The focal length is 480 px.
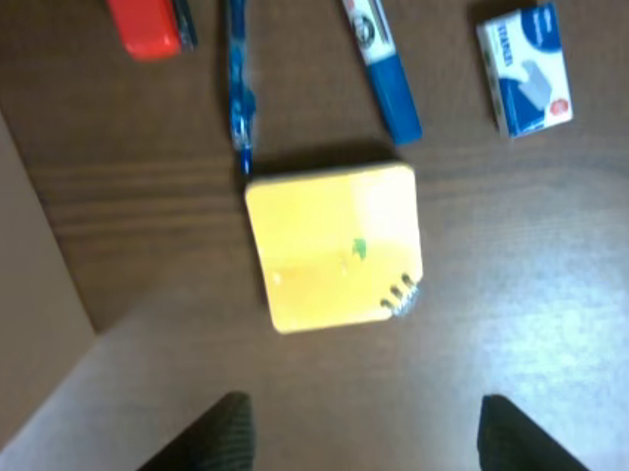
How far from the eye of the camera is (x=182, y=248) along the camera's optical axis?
258 mm

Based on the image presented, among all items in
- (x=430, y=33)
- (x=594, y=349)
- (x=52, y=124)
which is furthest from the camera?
(x=594, y=349)

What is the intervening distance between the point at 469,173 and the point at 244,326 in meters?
0.146

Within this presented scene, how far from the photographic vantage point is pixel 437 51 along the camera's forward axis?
0.219m

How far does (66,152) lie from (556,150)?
0.240 meters

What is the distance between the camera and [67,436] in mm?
301

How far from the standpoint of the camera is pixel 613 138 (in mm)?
228

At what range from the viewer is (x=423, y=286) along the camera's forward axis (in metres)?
0.260

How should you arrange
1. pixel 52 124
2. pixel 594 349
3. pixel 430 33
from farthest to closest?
pixel 594 349
pixel 52 124
pixel 430 33

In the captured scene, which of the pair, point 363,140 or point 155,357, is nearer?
point 363,140

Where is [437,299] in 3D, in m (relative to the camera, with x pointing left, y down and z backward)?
(-0.069, 0.036, -0.262)

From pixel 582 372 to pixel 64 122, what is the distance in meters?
0.312

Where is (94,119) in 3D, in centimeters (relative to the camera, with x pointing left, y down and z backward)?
(10.2, -5.4, -23.7)

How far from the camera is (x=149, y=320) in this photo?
273 mm

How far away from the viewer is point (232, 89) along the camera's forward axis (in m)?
0.220

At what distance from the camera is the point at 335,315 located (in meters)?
0.251

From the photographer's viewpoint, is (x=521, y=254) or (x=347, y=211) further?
(x=521, y=254)

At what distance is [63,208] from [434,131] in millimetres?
188

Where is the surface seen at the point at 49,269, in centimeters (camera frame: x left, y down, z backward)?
(12.6, 1.7, -24.7)

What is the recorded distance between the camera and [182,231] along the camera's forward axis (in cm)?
25.5

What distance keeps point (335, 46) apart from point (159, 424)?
235mm

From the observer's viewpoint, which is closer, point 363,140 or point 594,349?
point 363,140

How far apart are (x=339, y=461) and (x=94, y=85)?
25.1 cm
